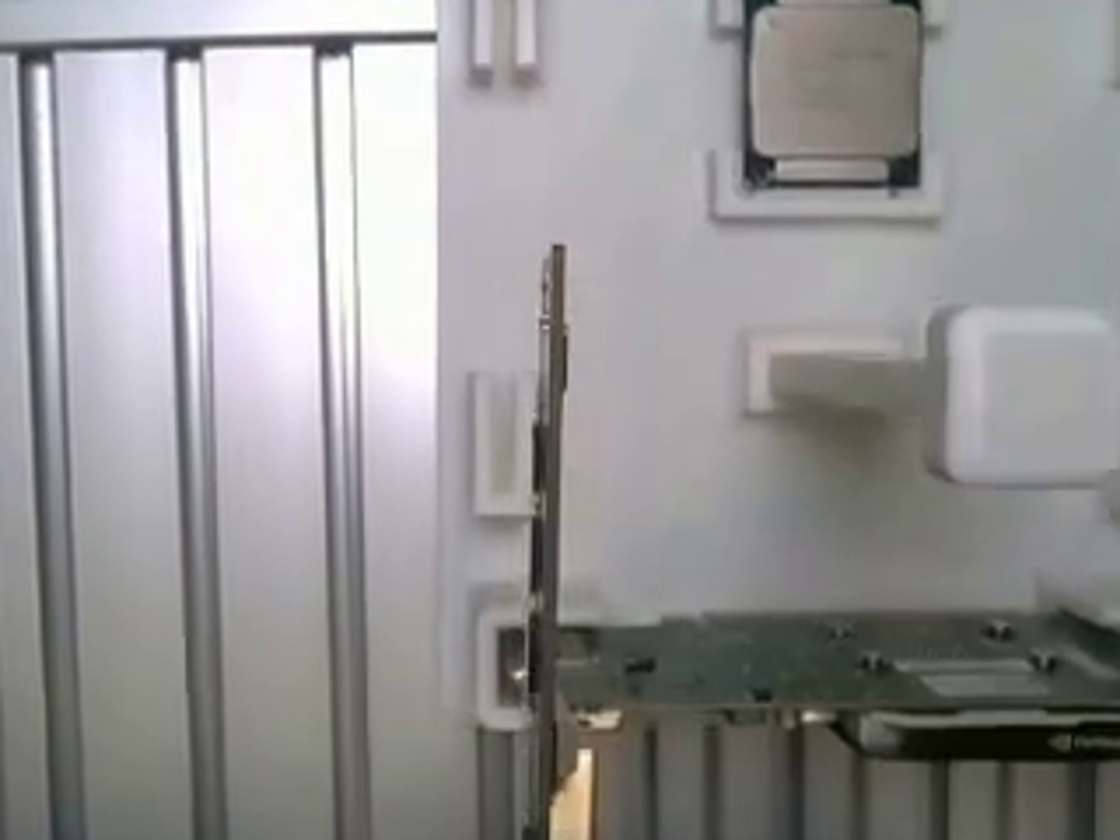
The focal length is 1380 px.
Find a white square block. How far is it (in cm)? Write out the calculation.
Location: (1023, 379)
Opposite edges: (1025, 309), (1025, 484)
Apparent span = 484 - 309 = 175 px
Real span ≈ 2.8 cm
Distance from the camera = focal length · real span / apparent span = 1380 · 2.8 / 175 = 22.1 cm
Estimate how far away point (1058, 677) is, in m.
0.304
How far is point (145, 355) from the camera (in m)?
0.368
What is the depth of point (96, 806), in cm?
37.6
